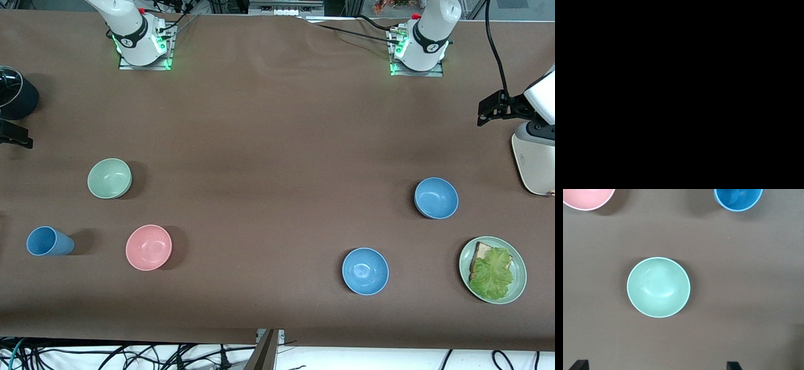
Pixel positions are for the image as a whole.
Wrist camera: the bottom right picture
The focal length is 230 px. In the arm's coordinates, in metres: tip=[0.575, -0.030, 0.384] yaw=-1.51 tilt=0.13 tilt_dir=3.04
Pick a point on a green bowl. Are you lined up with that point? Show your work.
Green bowl: pixel (658, 287)
Going straight down, the gripper lands at: (672, 269)
Offset right in the picture ≈ -0.031 m
Offset up in the picture ≈ -0.044 m
Picture right, in the arm's axes = (cos(yaw), sin(yaw)) = (cos(-1.51), sin(-1.51)) = (0.061, -0.998)
Picture up, in the arm's axes = (-sin(yaw), cos(yaw)) = (0.998, 0.061)
Move = offset right × picture right + offset up × picture up = -0.031 × (0.061, -0.998) + (-0.044) × (0.998, 0.061) = (-0.046, 0.028) m
Target = tip + move = (0.575, -0.030) + (-0.046, 0.028) = (0.529, -0.002) m
Distance to move = √((-0.046)² + 0.028²) = 0.054 m
Lined up (within 0.02 m)? 0.054 ≥ 0.02, so no
